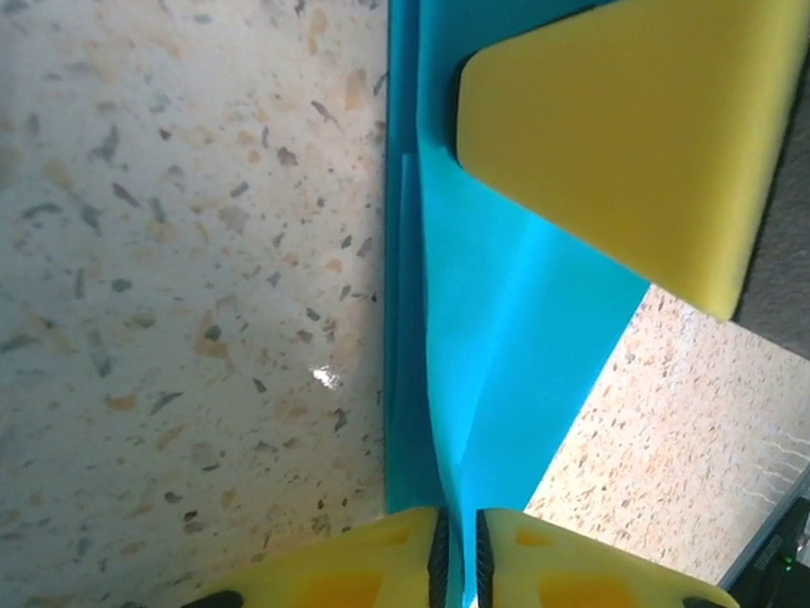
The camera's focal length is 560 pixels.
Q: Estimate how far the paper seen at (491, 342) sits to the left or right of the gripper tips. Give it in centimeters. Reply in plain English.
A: Should be 0.5 cm right.
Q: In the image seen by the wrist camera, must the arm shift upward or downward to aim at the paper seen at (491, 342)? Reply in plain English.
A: Move up in the image.
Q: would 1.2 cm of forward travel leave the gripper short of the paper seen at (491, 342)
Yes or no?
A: Yes.
